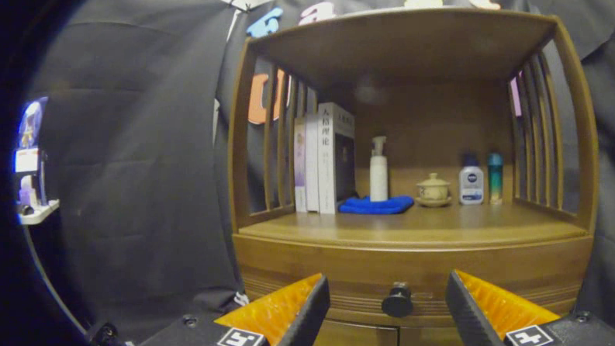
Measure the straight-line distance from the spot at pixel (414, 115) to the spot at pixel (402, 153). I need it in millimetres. 120 mm
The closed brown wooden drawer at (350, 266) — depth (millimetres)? 302 mm
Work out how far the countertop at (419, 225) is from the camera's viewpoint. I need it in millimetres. 367 mm
